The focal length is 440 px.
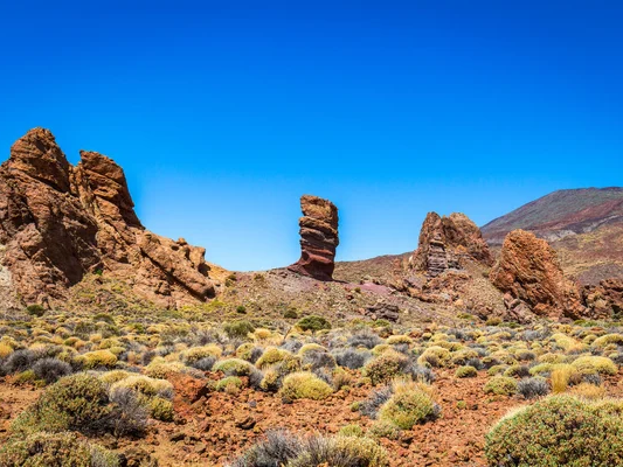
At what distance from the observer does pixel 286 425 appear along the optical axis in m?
8.13

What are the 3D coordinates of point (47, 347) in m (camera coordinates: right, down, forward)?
(-8.17, 3.53, 13.64)

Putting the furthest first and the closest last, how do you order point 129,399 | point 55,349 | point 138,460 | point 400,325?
point 400,325
point 55,349
point 129,399
point 138,460

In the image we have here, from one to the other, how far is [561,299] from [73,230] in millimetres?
42604

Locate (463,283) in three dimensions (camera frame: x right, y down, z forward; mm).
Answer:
(16681, 5461, 47521)

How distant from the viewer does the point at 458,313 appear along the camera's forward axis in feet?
138

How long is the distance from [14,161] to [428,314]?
1484 inches

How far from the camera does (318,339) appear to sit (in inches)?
837

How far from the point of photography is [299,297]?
44370 millimetres

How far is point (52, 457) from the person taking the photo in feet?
16.0

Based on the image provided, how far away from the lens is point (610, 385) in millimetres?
9492

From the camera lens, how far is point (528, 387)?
8944 mm

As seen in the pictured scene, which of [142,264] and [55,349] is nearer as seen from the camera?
[55,349]

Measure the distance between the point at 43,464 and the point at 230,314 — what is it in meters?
33.1

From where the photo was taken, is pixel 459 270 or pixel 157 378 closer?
pixel 157 378

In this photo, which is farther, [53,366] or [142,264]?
[142,264]

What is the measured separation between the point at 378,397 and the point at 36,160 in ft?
122

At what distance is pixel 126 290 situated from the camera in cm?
3650

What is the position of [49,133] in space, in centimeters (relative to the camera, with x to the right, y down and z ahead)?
(-2271, -866, 3826)

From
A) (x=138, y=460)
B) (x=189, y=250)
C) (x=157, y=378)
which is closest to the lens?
(x=138, y=460)

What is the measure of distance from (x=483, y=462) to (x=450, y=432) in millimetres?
1418

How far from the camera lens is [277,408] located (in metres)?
9.39

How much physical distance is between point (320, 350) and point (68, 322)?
16679mm
